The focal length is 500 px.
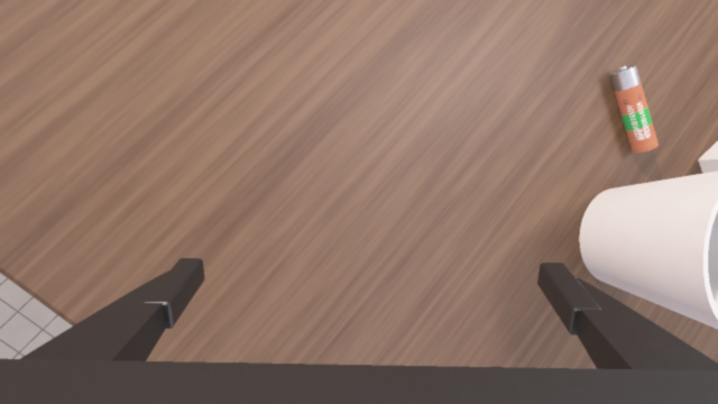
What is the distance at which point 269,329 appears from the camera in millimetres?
216

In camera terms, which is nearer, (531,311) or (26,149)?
(26,149)

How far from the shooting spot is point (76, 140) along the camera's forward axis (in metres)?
0.18

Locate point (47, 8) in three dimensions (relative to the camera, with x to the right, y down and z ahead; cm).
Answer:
(-11.0, -6.9, 17.8)

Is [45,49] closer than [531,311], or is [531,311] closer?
[45,49]

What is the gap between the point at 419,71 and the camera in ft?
0.80

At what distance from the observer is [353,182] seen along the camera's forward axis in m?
0.23

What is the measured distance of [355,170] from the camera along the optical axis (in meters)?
0.23

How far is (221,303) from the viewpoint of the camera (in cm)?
20.7

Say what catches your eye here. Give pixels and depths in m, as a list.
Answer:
- battery (634, 109): 0.290 m
- cup (659, 242): 0.239 m

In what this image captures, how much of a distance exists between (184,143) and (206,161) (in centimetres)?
1.1

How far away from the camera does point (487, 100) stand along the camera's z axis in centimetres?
26.0

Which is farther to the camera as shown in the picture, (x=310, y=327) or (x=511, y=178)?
(x=511, y=178)

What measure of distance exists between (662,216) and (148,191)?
0.765ft

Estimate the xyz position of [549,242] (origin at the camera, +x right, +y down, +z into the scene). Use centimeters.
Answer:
(10.7, 2.3, 28.2)

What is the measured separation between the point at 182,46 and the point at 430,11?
118 mm

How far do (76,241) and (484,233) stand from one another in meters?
0.19

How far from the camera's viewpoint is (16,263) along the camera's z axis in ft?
0.58
